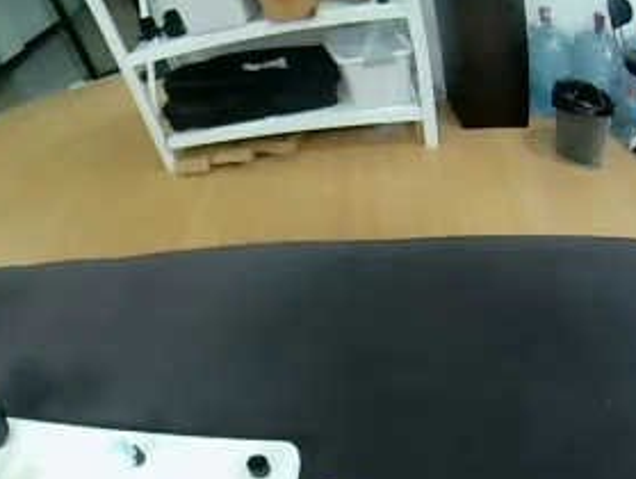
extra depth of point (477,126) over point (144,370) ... 1.7 meters
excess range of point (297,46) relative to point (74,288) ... 1.6 meters
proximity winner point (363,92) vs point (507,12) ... point (507,12)
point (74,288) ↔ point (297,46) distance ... 1.8 meters
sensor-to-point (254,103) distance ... 2.0 meters
